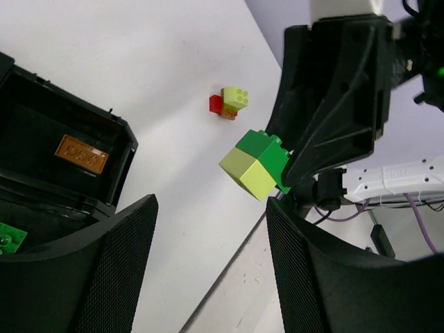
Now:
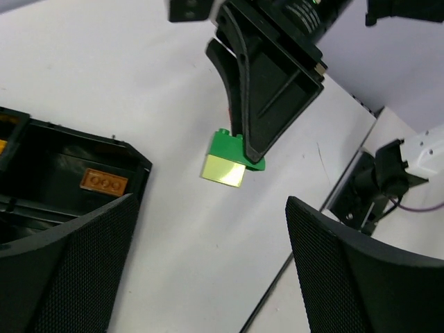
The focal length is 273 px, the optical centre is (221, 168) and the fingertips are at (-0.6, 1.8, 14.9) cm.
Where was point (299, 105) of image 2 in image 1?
[344, 155]
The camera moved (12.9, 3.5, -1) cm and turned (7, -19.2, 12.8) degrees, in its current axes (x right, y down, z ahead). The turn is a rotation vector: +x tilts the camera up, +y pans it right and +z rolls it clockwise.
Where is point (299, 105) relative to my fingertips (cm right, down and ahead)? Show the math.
Same point in image 1: (344, 155)
Lens distortion: small
With the camera's turn undone = (344, 155) rotated by (-7, 19.2, -12.8) degrees = (474, 144)
Parallax in x = 474 − 299 = 175 px
Pixels from centre = 474 − 221 = 253 px
Depth = (focal length × move right − pixels from centre × move ahead) / parallax = (273 × 12.9 − 253 × (-1)) / 175 = (3521.7 − (-253)) / 175 = 3774.7 / 175 = 21.6 cm
Right of the camera = (x − centre x) × depth / focal length = (299 − 221) × 21.6 / 273 = 6.2 cm
Down from the camera = (y − centre y) × depth / focal length = (105 − 168) × 21.6 / 273 = -5.0 cm
From the fingertips = (right, down, depth) − fingertips = (6.2, -5.0, 21.6) − (-0.6, 1.8, 14.9) = (6.8, -6.8, 6.7) cm
Between the fingers? no
